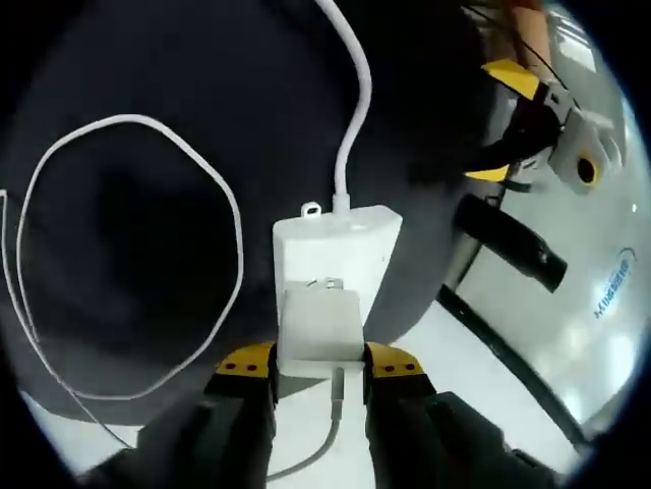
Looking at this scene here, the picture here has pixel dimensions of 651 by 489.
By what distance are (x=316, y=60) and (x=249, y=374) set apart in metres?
0.159

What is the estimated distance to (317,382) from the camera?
0.402 metres

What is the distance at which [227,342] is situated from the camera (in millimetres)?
176

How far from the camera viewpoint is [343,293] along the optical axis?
120 mm

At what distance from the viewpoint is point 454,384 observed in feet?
1.360

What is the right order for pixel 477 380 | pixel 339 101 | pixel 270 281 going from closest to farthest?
1. pixel 339 101
2. pixel 270 281
3. pixel 477 380

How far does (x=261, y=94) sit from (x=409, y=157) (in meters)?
0.137

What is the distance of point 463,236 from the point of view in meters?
0.391

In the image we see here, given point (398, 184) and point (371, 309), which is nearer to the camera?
point (398, 184)

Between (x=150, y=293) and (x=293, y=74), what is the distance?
0.163m

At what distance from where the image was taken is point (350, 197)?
161 mm

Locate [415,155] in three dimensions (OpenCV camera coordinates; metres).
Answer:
(0.084, -0.083, 0.174)

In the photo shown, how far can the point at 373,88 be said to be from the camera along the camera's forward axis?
0.379ft

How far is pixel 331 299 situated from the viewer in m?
0.116

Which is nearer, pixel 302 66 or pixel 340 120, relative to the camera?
pixel 302 66

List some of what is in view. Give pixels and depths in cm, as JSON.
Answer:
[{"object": "charger", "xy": [319, 324], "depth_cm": 10.1}]

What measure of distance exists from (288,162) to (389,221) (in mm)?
86

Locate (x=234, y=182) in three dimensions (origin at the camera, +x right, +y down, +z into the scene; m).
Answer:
(-0.050, -0.034, 0.108)
